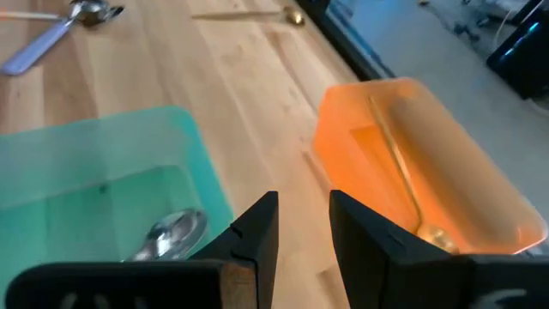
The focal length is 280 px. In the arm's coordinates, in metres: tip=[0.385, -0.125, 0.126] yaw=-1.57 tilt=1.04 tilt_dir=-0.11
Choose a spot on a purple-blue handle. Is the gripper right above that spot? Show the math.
Purple-blue handle: pixel (27, 56)
Spot straight below the gripper: (259, 286)
Error right in the picture ~ -0.257 m
Error up in the picture ~ 0.204 m
Picture right, in the arm's axes = (cos(yaw), sin(yaw)) = (cos(-1.57), sin(-1.57)) = (0.001, -1.000)
Picture up, in the arm's axes = (-sin(yaw), cos(yaw)) = (1.000, 0.001)
Move = error right * picture right + error up * picture up = -0.257 * (0.001, -1.000) + 0.204 * (1.000, 0.001) = (0.204, 0.257) m
Goal = tip + move = (0.385, -0.125) + (0.204, 0.257) = (0.589, 0.132) m
Length of the move = sqrt(0.204**2 + 0.257**2) = 0.328 m
Lined up (within 0.02 m)? 0.328 >= 0.02, so no
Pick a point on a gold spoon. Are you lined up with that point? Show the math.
Gold spoon: pixel (430, 232)
Spot straight below the gripper: (259, 286)
Error right in the picture ~ 0.159 m
Error up in the picture ~ 0.053 m
Picture right, in the arm's axes = (cos(yaw), sin(yaw)) = (cos(-1.57), sin(-1.57)) = (0.001, -1.000)
Picture up, in the arm's axes = (-sin(yaw), cos(yaw)) = (1.000, 0.001)
Move = error right * picture right + error up * picture up = 0.159 * (0.001, -1.000) + 0.053 * (1.000, 0.001) = (0.053, -0.159) m
Goal = tip + move = (0.385, -0.125) + (0.053, -0.159) = (0.438, -0.284) m
Length of the move = sqrt(0.053**2 + (-0.159)**2) = 0.168 m
Lined up (within 0.02 m)? 0.168 >= 0.02, so no
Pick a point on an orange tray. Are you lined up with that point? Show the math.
Orange tray: pixel (473, 204)
Spot straight below the gripper: (259, 286)
Error right in the picture ~ 0.193 m
Error up in the picture ~ 0.072 m
Picture right, in the arm's axes = (cos(yaw), sin(yaw)) = (cos(-1.57), sin(-1.57)) = (0.001, -1.000)
Picture up, in the arm's axes = (-sin(yaw), cos(yaw)) = (1.000, 0.001)
Move = error right * picture right + error up * picture up = 0.193 * (0.001, -1.000) + 0.072 * (1.000, 0.001) = (0.072, -0.193) m
Goal = tip + move = (0.385, -0.125) + (0.072, -0.193) = (0.457, -0.318) m
Length of the move = sqrt(0.072**2 + (-0.193)**2) = 0.206 m
Lined up (within 0.02 m)? 0.206 >= 0.02, so no
